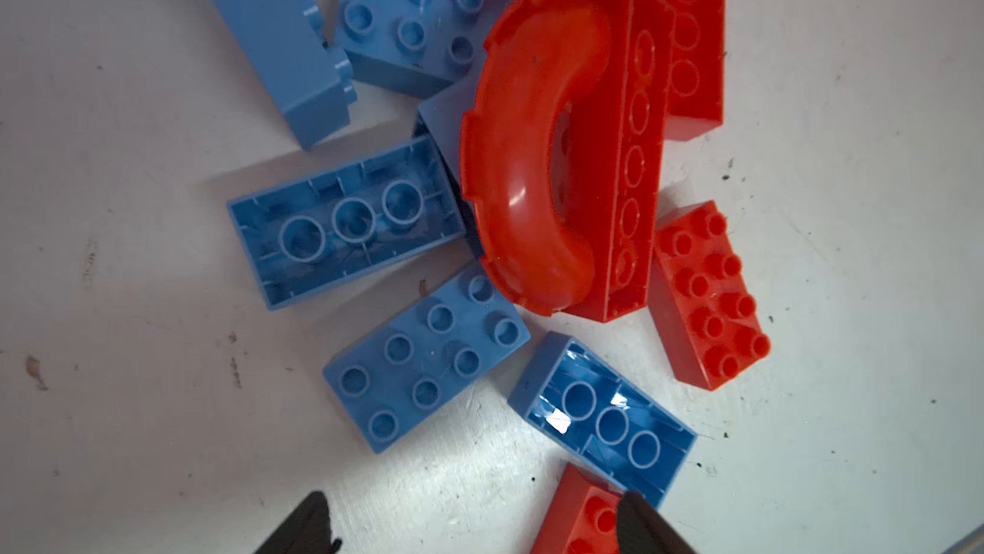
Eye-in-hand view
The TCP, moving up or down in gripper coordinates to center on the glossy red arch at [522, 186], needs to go 6 centimetres up.
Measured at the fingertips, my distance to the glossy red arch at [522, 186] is 8 centimetres.
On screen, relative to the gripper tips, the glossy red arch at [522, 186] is higher.
